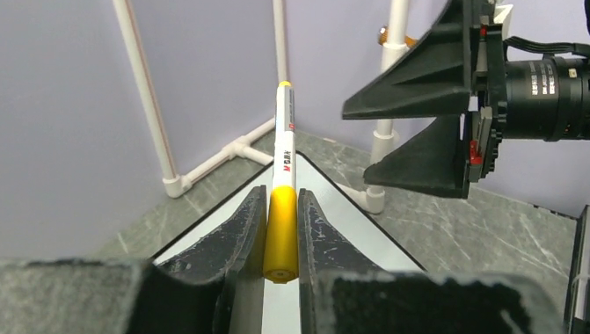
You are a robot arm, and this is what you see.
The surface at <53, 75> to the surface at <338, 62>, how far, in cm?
56.7 centimetres

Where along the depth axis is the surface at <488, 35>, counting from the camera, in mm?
245 millimetres

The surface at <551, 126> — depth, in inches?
9.7 inches

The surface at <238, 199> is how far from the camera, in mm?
504 millimetres

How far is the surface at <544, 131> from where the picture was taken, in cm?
25.2 centimetres

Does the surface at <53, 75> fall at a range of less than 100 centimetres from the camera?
yep

